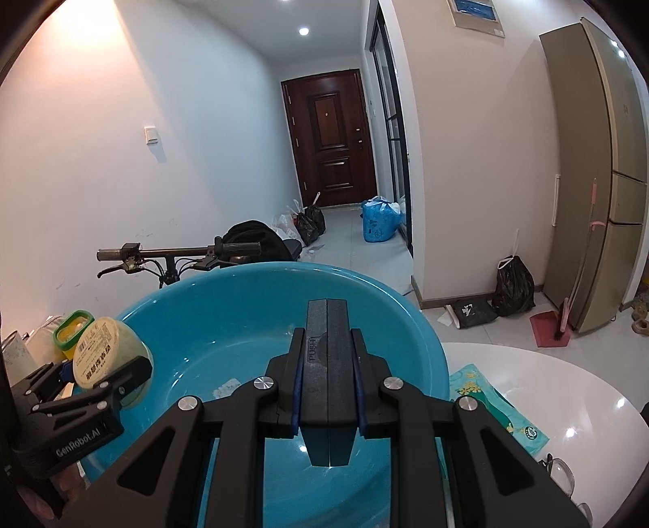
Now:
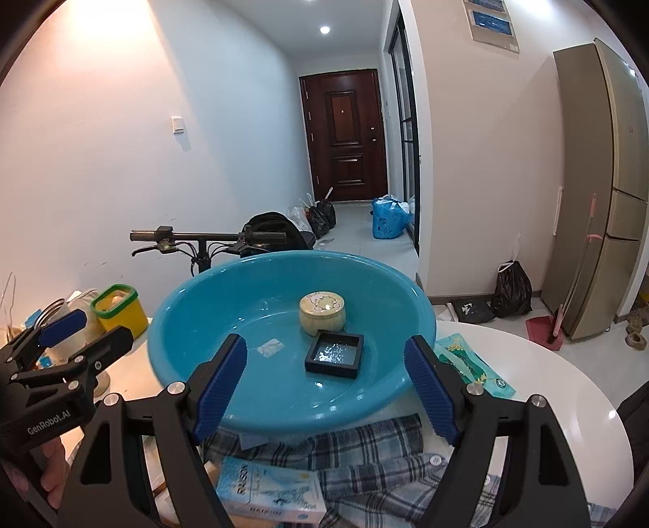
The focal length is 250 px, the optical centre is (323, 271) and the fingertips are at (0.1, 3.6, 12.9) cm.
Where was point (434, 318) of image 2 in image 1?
[440, 347]
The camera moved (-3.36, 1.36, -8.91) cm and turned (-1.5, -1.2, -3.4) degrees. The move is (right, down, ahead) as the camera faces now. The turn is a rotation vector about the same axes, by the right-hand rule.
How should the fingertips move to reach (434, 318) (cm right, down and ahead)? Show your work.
Same point in image 1: (440, 347)
Lens distortion: too large to triangulate
Depth by eye ~ 24.8 cm
Right of the camera ~ 12.0 cm
Down from the camera ~ 5.1 cm
From the fingertips = (right, down, depth) - fingertips = (12.0, 5.1, 24.8) - (0.1, 3.6, 12.9) = (11.9, 1.5, 11.9) cm
Between the fingers? no
